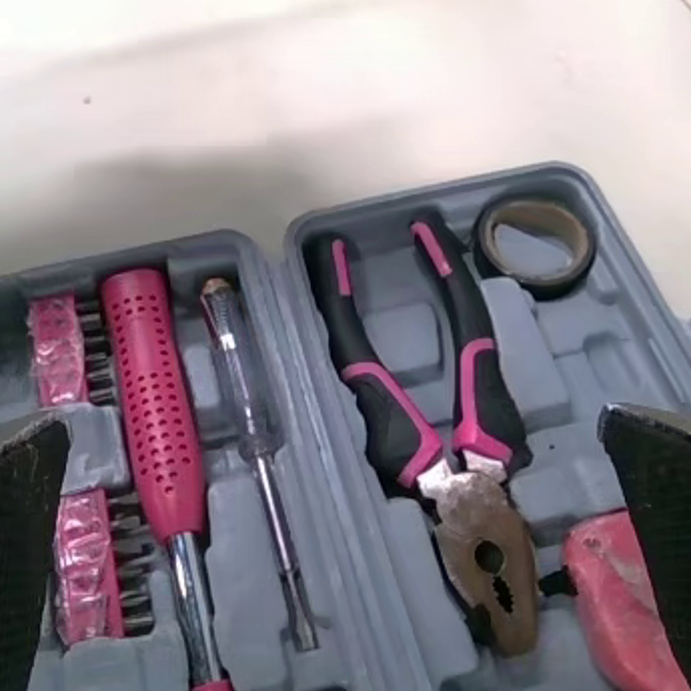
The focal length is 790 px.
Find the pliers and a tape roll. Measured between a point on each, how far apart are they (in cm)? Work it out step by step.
Pliers: pixel (481, 531), depth ≈ 22.9 cm
Tape roll: pixel (531, 215), depth ≈ 29.3 cm
Gap across the image ≈ 11.1 cm
Depth gap = 29.3 − 22.9 = 6.4 cm
Straight-line distance = √(gap across the image² + depth gap²) = √(11.1² + 6.4²) = 12.8 cm
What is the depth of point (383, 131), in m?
0.328
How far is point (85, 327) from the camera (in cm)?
27.6
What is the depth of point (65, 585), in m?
0.230
